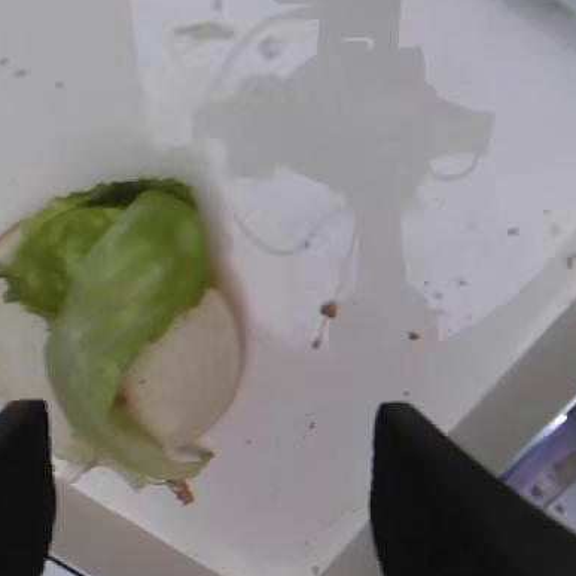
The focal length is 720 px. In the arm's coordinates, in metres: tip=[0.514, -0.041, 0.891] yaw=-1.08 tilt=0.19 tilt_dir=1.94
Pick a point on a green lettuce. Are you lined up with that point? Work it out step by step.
Green lettuce: at (121, 296)
Going straight down, the gripper lands at: (282, 238)
Offset right in the picture ~ -0.042 m
Offset up in the picture ~ -0.009 m
Picture right, in the arm's axes = (cos(yaw), sin(yaw)) = (cos(-1.08), sin(-1.08)) = (0.471, -0.882)
Picture up, in the arm's axes = (-sin(yaw), cos(yaw)) = (0.882, 0.471)
Move = offset right * picture right + offset up * picture up = -0.042 * (0.471, -0.882) + (-0.009) * (0.882, 0.471) = (-0.028, 0.033) m
New position = tip + move = (0.514, -0.041) + (-0.028, 0.033) = (0.486, -0.008) m
Length of the move = sqrt((-0.028)**2 + 0.033**2) = 0.043 m
Lined up (within 0.02 m)? 0.043 >= 0.02, so no
